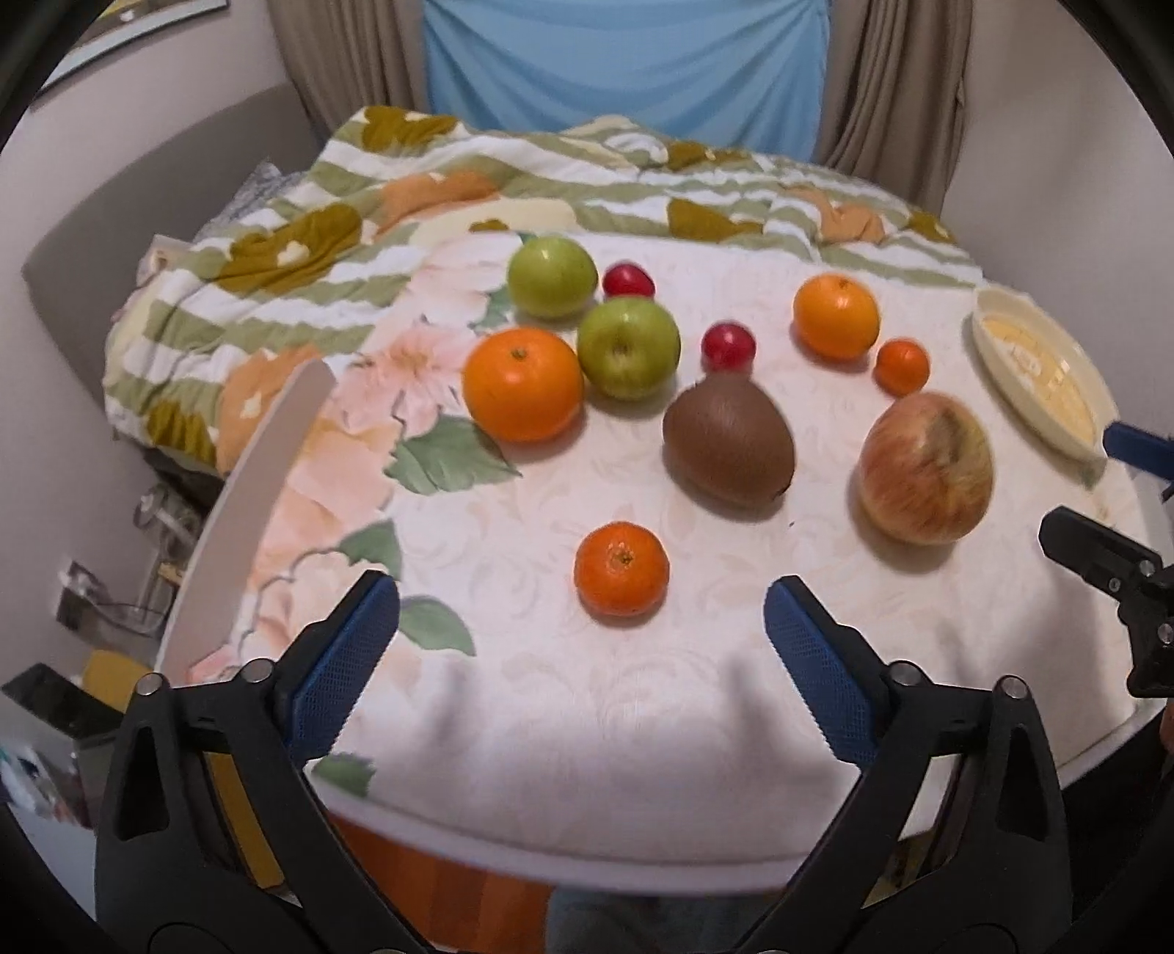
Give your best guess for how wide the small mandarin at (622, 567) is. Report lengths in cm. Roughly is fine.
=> Approximately 4 cm.
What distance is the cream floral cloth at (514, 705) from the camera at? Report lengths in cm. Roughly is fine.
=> 15 cm, roughly.
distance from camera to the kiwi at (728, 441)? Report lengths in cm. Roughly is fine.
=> Somewhere near 18 cm.
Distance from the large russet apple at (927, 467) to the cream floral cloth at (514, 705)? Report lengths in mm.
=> About 186 mm apart.
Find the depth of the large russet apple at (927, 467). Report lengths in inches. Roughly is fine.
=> Depth: 6 in.
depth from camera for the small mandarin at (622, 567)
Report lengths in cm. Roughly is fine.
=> The camera is 15 cm from the small mandarin at (622, 567).
